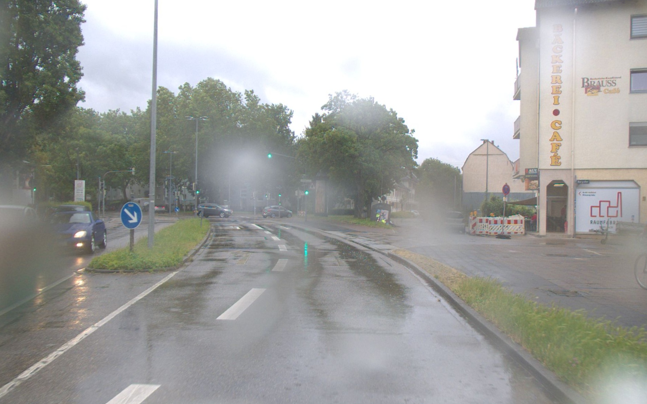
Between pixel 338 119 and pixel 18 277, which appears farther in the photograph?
pixel 338 119

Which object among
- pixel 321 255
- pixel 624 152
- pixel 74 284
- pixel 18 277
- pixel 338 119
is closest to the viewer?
pixel 74 284

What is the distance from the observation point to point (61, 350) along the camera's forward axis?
6045 mm

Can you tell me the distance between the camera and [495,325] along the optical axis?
736 centimetres

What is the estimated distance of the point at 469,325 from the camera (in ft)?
25.3

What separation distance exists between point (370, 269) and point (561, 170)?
901 inches

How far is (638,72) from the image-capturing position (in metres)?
32.2

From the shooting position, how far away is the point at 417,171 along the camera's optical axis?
52840mm

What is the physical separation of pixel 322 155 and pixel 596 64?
1046 inches

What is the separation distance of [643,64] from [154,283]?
3026cm

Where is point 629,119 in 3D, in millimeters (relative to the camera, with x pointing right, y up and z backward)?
(16549, 4280, -31996)

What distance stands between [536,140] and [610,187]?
7.63 m

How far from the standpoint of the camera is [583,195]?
32.9m

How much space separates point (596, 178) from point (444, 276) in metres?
24.1

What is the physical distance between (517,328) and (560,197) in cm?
4053

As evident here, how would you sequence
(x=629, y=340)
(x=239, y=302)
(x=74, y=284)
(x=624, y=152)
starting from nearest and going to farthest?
(x=629, y=340) < (x=239, y=302) < (x=74, y=284) < (x=624, y=152)

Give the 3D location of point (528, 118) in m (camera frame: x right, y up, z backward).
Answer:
(13.66, 5.32, -39.36)

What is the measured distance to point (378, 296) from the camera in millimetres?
9894

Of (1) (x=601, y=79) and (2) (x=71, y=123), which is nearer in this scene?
(1) (x=601, y=79)

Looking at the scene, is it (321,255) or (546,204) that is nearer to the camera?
(546,204)

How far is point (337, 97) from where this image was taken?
51.7 m

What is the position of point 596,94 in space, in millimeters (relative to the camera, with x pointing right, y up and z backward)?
(15055, 5638, -32547)

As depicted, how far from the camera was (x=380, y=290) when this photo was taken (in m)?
10.6
